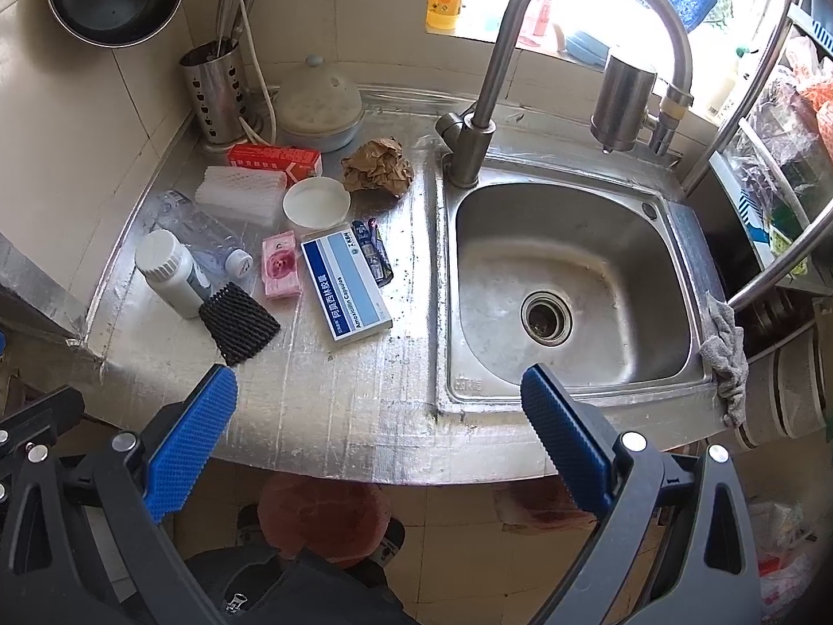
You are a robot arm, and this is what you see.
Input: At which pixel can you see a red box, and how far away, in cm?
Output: (275, 160), 47 centimetres
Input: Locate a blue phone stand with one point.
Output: Not visible
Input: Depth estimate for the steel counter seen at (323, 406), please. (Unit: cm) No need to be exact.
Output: 35 centimetres
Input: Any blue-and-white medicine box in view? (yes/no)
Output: Yes
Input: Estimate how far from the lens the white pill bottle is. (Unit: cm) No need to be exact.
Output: 31 centimetres
